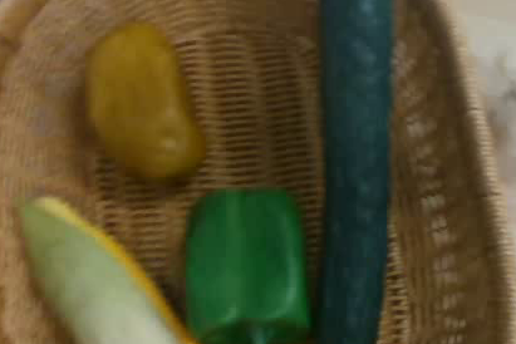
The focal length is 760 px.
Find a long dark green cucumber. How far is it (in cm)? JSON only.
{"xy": [354, 196], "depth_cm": 35.4}
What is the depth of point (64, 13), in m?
0.42
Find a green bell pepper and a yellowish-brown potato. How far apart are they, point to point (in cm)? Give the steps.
Green bell pepper: at (247, 271), depth ≈ 36.8 cm
Yellowish-brown potato: at (141, 99), depth ≈ 40.2 cm
Difference across the image ≈ 10.8 cm
Depth difference = 40.2 - 36.8 = 3.4 cm
Straight-line distance = √(difference across the image² + depth difference²) = √(10.8² + 3.4²) = 11.3 cm
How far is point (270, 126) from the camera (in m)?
0.44
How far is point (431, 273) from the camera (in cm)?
39.9
